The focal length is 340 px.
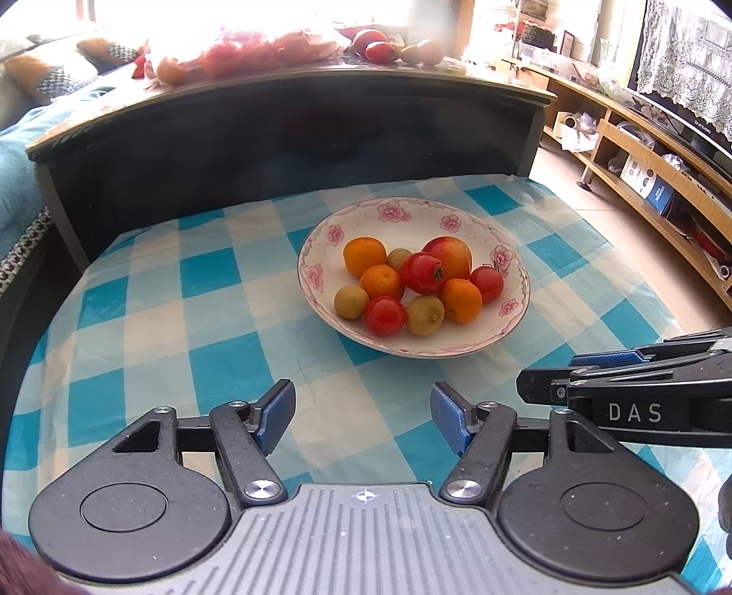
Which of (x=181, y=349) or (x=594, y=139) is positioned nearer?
(x=181, y=349)

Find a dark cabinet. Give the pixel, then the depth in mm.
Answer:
[284,137], 319 mm

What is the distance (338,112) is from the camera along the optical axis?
1.031 ft

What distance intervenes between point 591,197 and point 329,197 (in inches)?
47.18

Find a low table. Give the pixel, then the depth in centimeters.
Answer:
(151, 321), 24.4 centimeters

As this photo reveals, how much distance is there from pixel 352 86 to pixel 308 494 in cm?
34.6

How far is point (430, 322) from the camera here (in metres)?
0.231

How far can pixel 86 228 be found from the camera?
305mm

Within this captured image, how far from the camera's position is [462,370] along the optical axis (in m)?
0.235

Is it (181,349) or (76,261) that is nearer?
(181,349)

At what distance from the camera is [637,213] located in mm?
1019

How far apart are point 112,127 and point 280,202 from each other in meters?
0.212

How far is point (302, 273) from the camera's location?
0.246 m

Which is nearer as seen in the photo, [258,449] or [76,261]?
[258,449]

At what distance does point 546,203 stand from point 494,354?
0.853 feet

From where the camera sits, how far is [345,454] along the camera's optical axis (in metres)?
0.192

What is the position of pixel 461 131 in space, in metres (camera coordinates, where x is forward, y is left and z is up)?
(0.367, -0.119, 0.219)

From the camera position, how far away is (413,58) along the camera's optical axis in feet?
1.066

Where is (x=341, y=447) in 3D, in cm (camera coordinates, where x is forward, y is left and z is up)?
(19.4, 1.3, -8.3)
